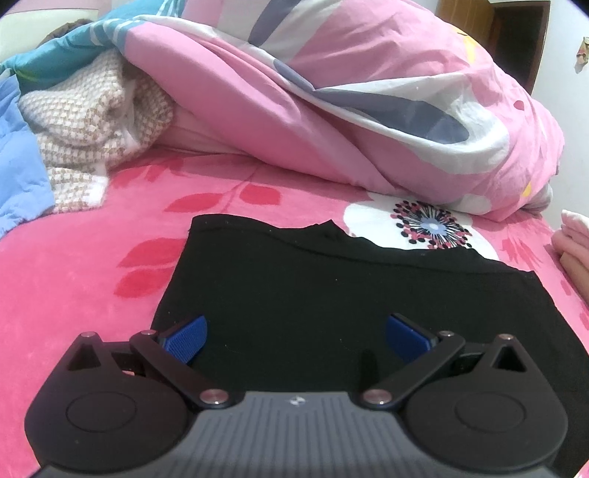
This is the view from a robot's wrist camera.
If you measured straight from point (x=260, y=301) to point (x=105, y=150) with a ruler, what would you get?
around 26.9 cm
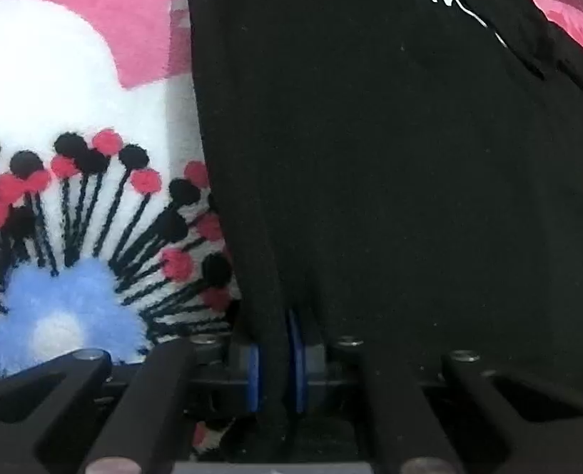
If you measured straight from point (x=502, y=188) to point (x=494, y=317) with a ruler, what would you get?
around 7.4 cm
